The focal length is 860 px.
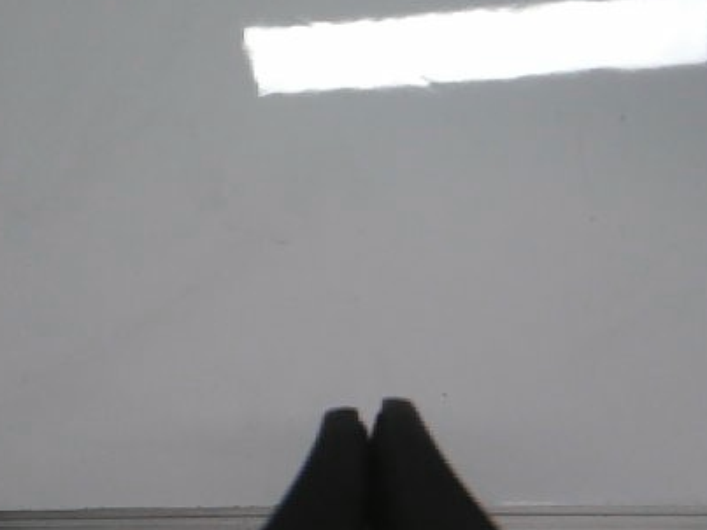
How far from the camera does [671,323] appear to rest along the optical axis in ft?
0.892

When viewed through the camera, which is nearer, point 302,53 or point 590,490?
point 590,490

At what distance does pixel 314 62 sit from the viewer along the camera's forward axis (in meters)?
0.307

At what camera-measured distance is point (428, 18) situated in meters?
0.307

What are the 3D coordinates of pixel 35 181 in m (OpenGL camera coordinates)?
(-0.112, 0.029, -0.306)

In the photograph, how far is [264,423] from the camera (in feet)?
0.912

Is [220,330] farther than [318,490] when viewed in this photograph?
Yes

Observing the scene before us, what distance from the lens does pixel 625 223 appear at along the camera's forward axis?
0.923ft

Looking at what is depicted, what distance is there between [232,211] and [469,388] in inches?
3.94

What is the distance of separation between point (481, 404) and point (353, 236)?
7.0 centimetres

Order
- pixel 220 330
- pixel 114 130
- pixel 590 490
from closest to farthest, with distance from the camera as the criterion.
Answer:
pixel 590 490
pixel 220 330
pixel 114 130

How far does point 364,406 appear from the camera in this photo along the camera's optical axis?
0.276m

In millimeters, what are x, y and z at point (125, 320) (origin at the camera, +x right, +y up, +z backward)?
(-76, -18, -290)

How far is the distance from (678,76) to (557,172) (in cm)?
5.5

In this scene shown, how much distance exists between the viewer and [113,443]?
0.281m

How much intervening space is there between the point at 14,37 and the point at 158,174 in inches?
3.13

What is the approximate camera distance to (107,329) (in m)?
0.290

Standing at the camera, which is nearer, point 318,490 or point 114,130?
point 318,490

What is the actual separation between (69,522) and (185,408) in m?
0.048

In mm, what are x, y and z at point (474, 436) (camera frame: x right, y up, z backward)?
(38, -54, -271)

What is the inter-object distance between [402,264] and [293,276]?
0.037 m

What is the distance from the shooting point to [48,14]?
0.321 meters

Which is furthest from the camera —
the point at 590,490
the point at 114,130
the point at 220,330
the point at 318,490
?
the point at 114,130
